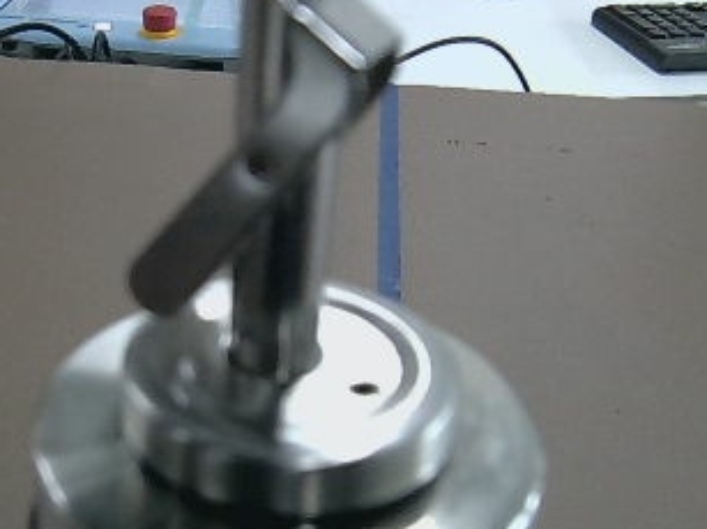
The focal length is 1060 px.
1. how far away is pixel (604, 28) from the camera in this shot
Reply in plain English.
Measured from the camera, pixel (604, 28) is 42.2 inches away.
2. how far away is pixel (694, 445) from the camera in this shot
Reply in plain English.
Measured from the camera, pixel (694, 445) is 14.9 inches away.
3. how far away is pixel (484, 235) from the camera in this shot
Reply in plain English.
Measured from the camera, pixel (484, 235) is 19.5 inches away.
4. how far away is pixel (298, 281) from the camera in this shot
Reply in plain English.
Measured from the camera, pixel (298, 281) is 4.9 inches away.
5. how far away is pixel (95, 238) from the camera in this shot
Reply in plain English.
Measured from the camera, pixel (95, 238) is 18.2 inches away.
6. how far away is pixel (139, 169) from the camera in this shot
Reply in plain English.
Measured from the camera, pixel (139, 169) is 20.6 inches away.
